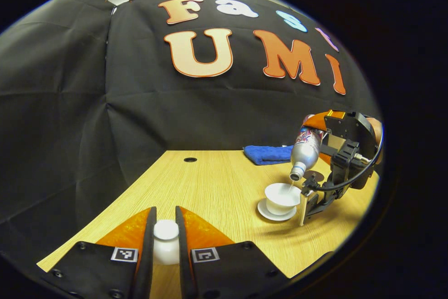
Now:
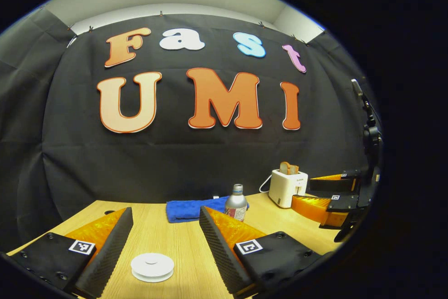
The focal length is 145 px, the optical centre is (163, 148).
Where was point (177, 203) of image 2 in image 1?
[255, 148]
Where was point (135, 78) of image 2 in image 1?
[206, 32]
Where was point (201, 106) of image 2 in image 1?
[271, 59]
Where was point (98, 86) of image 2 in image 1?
[166, 38]
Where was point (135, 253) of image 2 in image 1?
[244, 194]
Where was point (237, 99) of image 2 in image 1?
[298, 59]
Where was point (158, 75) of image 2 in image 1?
[228, 31]
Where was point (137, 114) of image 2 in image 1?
[214, 60]
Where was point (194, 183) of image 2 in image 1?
[269, 130]
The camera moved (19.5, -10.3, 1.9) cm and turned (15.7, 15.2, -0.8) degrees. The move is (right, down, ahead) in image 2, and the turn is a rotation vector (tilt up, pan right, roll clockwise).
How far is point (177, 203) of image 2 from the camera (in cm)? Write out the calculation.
Same point in image 1: (255, 148)
Lens distortion: too large to triangulate
Estimated depth: about 58.6 cm
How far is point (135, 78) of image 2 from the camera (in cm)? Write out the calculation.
Same point in image 1: (206, 32)
Lens distortion: too large to triangulate
Estimated depth: about 61.3 cm
